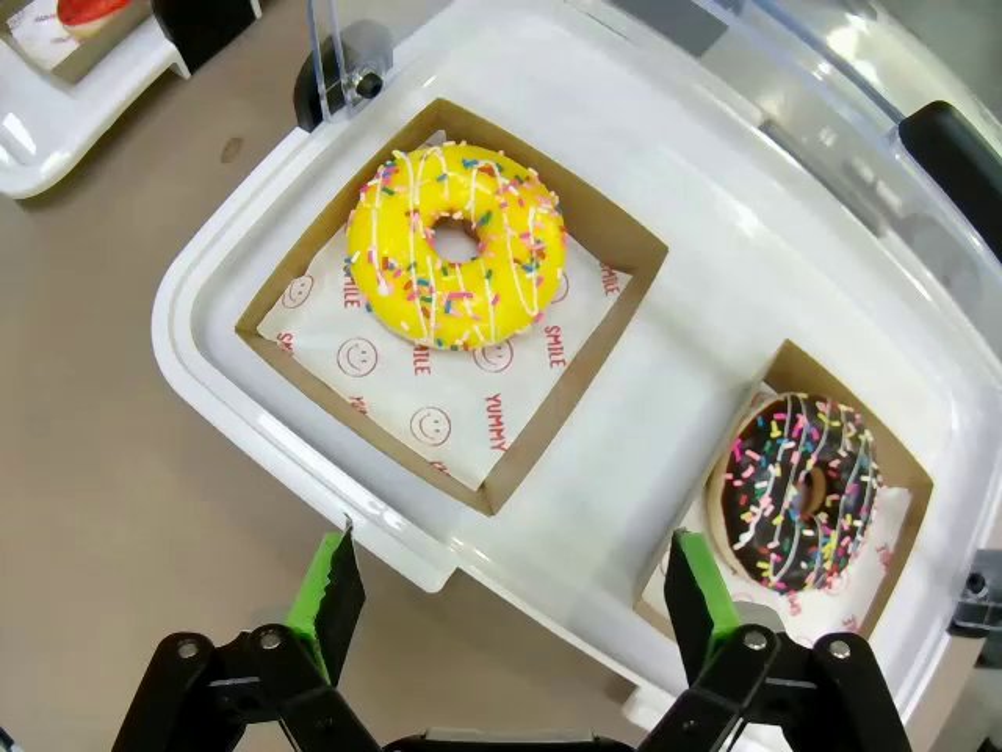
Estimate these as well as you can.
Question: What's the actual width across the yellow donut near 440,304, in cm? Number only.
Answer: 8.9

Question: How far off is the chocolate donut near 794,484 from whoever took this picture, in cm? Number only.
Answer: 22.0

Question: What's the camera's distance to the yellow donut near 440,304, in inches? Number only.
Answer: 8.7

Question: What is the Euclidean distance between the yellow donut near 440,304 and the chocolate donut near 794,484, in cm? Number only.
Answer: 16.8

